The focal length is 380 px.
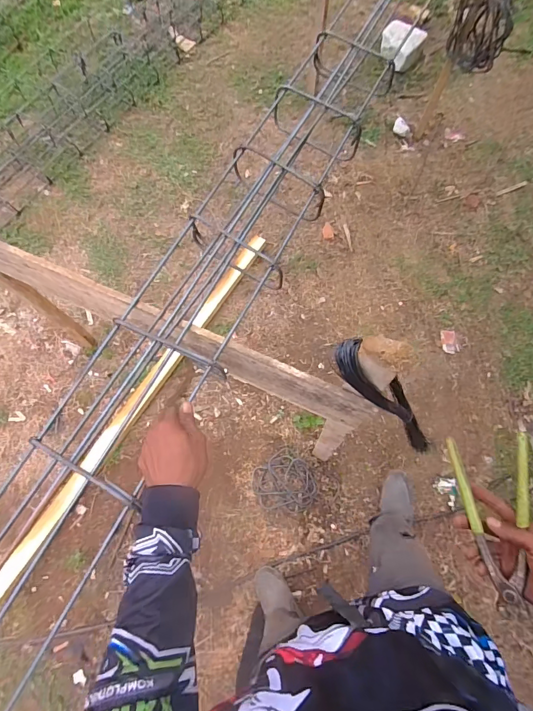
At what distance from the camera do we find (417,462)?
4.434ft

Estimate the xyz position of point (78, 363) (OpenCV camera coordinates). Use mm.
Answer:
(-714, 34, 1466)

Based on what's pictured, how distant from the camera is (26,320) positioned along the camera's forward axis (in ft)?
5.141

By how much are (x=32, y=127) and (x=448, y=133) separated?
6.212 ft

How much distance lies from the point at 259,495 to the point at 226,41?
2175 millimetres

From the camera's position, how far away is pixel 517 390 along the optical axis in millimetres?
1473

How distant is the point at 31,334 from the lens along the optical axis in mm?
1542

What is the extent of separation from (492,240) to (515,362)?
0.561 meters

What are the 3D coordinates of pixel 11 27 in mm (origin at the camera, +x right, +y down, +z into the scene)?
(-1237, -1584, 1943)

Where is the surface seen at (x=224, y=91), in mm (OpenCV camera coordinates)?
(-206, -1282, 1933)

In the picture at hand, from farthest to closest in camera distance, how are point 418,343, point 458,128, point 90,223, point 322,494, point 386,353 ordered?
point 458,128, point 90,223, point 418,343, point 322,494, point 386,353

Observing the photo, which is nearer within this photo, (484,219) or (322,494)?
(322,494)

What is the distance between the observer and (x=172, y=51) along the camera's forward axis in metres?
1.930

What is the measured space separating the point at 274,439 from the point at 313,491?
22.2cm

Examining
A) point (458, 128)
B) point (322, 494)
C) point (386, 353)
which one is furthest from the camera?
point (458, 128)

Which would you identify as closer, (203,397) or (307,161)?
(203,397)

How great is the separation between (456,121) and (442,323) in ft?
3.481

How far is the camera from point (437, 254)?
168.1cm

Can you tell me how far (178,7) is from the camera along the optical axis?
197.4 centimetres

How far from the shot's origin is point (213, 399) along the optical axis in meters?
1.409

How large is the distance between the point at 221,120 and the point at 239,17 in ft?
2.024

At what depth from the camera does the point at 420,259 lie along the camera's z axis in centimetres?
165.9
